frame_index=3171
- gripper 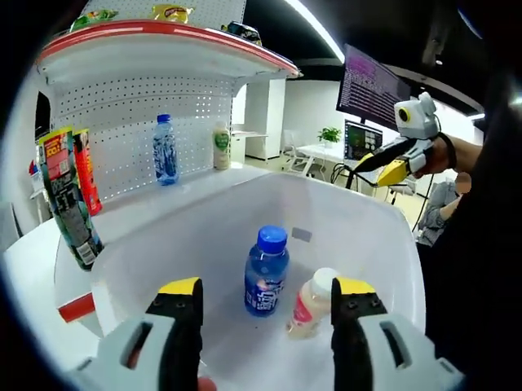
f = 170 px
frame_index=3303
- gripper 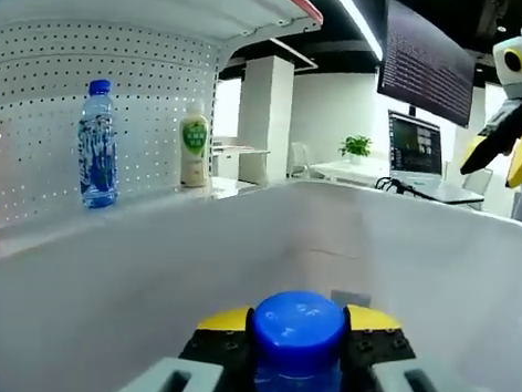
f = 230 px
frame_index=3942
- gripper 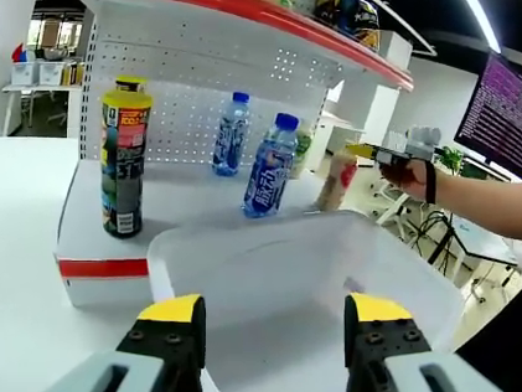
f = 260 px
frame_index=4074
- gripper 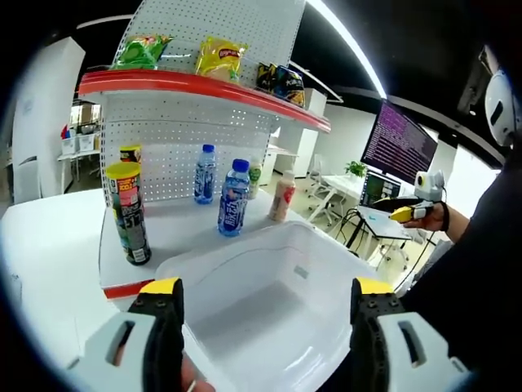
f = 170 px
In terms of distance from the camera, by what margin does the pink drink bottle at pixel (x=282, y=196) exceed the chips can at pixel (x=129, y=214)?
332 mm
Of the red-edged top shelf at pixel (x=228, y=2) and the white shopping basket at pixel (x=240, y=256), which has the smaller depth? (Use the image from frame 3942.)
the red-edged top shelf
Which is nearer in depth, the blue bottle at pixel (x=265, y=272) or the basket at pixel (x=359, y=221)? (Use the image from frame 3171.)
the blue bottle
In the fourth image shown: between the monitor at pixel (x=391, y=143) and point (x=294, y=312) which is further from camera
the monitor at pixel (x=391, y=143)
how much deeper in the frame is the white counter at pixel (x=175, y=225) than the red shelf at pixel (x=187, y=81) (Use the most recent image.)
224 mm
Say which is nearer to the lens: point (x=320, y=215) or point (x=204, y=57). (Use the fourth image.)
point (x=204, y=57)
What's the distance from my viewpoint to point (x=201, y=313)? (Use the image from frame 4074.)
327 mm
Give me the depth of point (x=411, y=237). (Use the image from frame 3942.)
2500 mm
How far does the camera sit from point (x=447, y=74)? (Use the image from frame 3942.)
3636 mm
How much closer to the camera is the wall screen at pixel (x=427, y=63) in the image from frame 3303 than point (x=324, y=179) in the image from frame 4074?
1828 mm
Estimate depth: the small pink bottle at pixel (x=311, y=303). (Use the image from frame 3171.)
195 mm
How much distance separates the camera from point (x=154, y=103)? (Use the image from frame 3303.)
448 mm
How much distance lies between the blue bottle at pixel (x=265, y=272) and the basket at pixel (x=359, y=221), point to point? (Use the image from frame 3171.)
225 mm
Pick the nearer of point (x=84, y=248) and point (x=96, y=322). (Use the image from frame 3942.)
point (x=84, y=248)
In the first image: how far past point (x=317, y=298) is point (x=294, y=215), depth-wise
217 mm
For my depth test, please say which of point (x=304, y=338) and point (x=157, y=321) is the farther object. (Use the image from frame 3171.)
point (x=304, y=338)
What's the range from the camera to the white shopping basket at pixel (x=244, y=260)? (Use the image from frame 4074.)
391 mm
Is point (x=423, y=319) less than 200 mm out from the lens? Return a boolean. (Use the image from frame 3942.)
false
